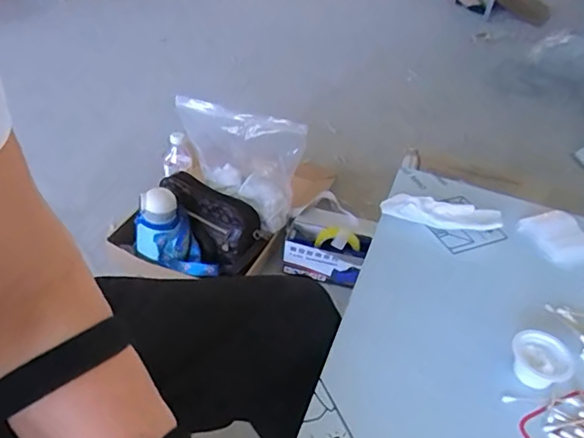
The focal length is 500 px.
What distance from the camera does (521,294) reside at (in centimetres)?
55.6

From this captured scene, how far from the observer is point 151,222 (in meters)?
1.021

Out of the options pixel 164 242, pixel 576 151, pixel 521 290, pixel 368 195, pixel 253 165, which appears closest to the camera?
pixel 521 290

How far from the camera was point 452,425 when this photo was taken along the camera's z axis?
0.431 m

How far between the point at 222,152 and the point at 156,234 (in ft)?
0.956

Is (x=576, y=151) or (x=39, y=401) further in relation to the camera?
(x=576, y=151)

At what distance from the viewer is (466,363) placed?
49.2cm

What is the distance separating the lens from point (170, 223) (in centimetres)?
104.0

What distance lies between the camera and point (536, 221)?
620 millimetres

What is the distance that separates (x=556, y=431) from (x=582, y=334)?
5.02 inches

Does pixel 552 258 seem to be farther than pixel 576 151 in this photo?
No

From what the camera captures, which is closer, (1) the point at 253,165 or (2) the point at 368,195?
(1) the point at 253,165

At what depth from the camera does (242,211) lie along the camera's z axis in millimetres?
1071

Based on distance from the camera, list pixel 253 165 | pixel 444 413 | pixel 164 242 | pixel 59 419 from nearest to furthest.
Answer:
1. pixel 59 419
2. pixel 444 413
3. pixel 164 242
4. pixel 253 165

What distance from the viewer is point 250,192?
1.146 meters

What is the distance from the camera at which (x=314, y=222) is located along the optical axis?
1.185m

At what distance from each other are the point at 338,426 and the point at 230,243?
0.705 metres

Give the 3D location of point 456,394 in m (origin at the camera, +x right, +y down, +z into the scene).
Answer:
(0.155, 0.165, 0.459)

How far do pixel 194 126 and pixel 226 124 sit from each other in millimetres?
210

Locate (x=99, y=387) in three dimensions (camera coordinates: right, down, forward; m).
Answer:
(-0.106, 0.093, 0.281)

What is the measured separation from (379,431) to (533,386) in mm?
149

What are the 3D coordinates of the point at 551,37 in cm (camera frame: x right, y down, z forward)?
(128.3, -89.6, 239.4)
